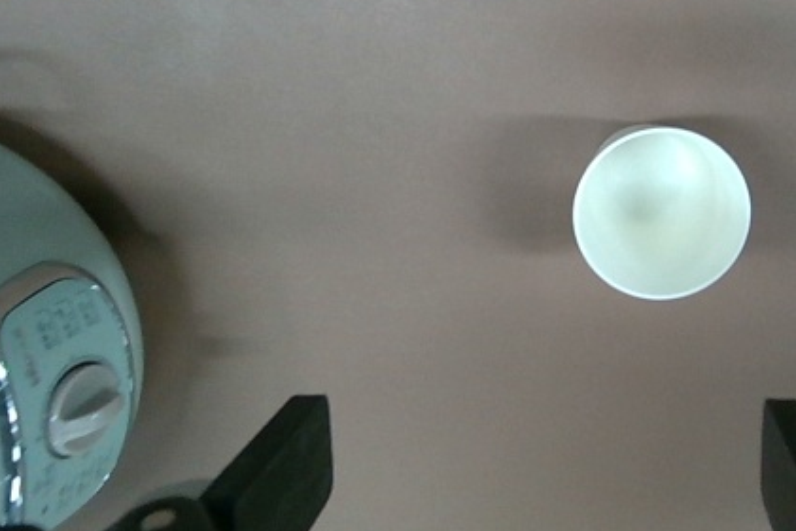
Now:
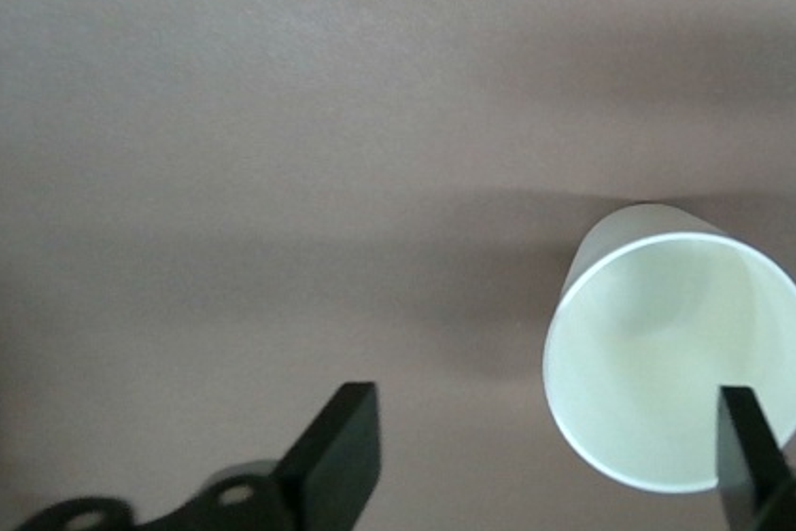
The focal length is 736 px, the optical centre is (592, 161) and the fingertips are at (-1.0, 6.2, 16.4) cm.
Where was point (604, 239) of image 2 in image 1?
[611, 139]
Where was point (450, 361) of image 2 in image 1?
[504, 241]
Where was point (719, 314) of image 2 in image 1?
[688, 190]
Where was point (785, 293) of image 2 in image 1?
[731, 173]
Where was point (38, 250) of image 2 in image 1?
[218, 162]
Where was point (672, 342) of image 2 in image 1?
[657, 213]
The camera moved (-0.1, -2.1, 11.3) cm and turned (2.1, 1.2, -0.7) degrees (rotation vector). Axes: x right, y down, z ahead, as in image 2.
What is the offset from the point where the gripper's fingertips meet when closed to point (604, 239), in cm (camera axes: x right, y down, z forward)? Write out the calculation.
In image 1: (611, 139)
Lens distortion: small
Without the rotation = (611, 139) rotated by (-2.1, -1.2, 0.7) degrees = (596, 166)
Disparity in y = 166 - 239 = -73 px
Pixels from centre = 166 - 161 = 5 px
Depth = (focal length * move down - pixels from centre * move ahead) / disparity = (736 * (-2.1) - 5 * 11.3) / (-73) = (-1545.6 - 56.5) / (-73) = -1602.1 / (-73) = 21.9 cm
Right of the camera = (x - centre x) * depth / focal length = (604 - 592) * 21.9 / 736 = 0.4 cm
Down from the camera = (y - centre y) * depth / focal length = (239 - 161) * 21.9 / 736 = 2.3 cm
Offset = (right, down, depth) - fingertips = (0.4, 2.3, 21.9) - (-1.0, 6.2, 16.4) = (1.4, -3.9, 5.5) cm
Between the fingers? no
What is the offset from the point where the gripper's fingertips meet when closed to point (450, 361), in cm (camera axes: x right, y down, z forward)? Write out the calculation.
In image 1: (504, 241)
Lens distortion: small
Without the rotation = (504, 241) rotated by (-2.1, -1.2, 0.7) degrees = (487, 267)
Disparity in y = 267 - 361 = -94 px
Pixels from centre = 267 - 161 = 106 px
Depth = (focal length * move down - pixels from centre * move ahead) / disparity = (736 * (-2.1) - 106 * 11.3) / (-94) = (-1545.6 - 1197.8) / (-94) = -2743.4 / (-94) = 29.2 cm
Right of the camera = (x - centre x) * depth / focal length = (450 - 592) * 29.2 / 736 = -5.6 cm
Down from the camera = (y - centre y) * depth / focal length = (361 - 161) * 29.2 / 736 = 7.9 cm
Offset = (right, down, depth) - fingertips = (-5.6, 7.9, 29.2) - (-1.0, 6.2, 16.4) = (-4.6, 1.7, 12.8) cm
Between the fingers? no
